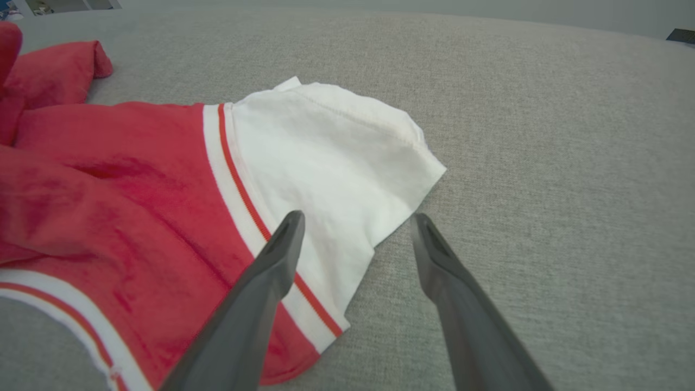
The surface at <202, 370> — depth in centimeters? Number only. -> 5.1
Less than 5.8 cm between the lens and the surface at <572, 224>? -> no
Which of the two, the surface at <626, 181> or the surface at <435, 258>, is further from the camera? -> surface at <626, 181>
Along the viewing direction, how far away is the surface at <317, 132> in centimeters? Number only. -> 15.2
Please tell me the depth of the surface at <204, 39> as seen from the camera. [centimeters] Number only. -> 25.1
